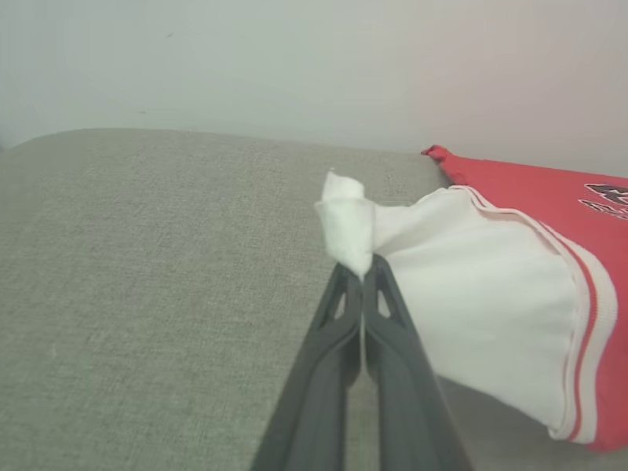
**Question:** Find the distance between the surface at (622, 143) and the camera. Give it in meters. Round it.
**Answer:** roughly 0.49 m

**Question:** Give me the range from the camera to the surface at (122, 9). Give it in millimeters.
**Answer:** roughly 512 mm

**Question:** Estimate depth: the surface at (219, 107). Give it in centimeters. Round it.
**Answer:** roughly 57 cm

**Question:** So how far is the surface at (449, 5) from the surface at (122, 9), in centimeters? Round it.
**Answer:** roughly 40 cm

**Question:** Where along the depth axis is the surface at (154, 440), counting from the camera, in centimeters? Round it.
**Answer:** roughly 17 cm

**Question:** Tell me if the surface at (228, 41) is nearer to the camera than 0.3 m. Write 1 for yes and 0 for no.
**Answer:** 0

